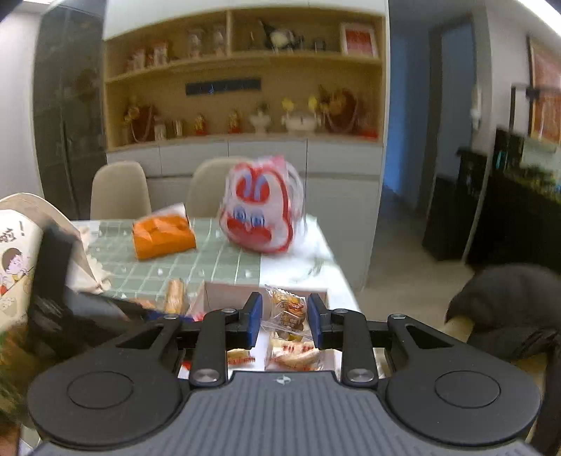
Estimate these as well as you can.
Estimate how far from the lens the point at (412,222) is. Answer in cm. Depth: 280.1 centimeters.
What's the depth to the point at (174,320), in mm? Maybe 87 millimeters.
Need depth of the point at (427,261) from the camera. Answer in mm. Depth: 2094 millimeters.
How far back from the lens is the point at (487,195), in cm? It's roughly 165.9 centimeters from the lens.
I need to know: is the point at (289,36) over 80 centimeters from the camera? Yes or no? Yes
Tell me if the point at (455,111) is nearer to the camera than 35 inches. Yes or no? No
